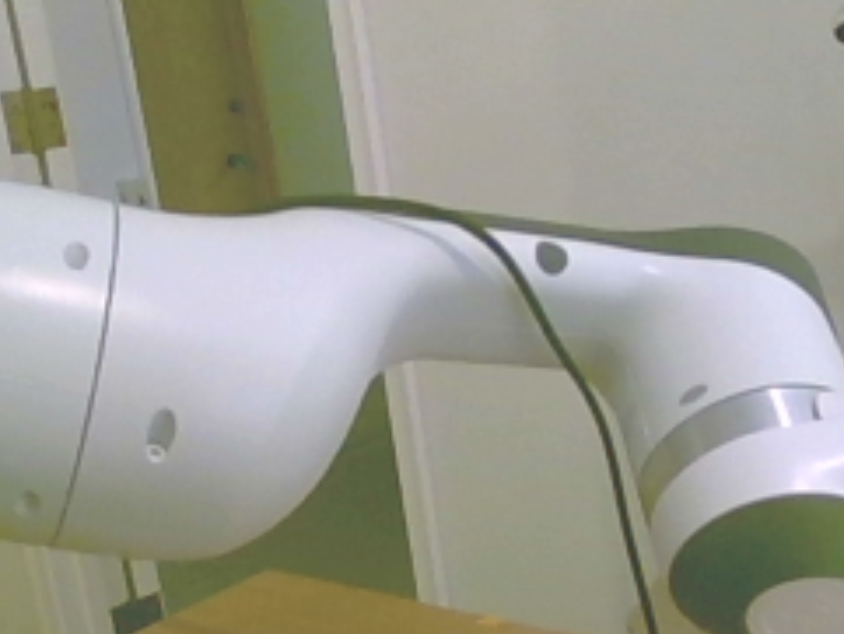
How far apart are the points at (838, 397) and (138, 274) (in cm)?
25.3
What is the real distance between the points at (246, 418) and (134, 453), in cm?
3.2
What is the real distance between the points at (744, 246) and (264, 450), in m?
0.25
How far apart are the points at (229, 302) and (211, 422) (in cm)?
3.5
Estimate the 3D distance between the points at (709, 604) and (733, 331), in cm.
10.5
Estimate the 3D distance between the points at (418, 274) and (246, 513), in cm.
12.2
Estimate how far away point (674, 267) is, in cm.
54.6
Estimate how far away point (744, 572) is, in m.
0.48
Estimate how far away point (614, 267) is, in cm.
54.2
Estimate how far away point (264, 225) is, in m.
0.43
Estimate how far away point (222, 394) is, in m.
0.39
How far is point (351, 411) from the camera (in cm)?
42.9
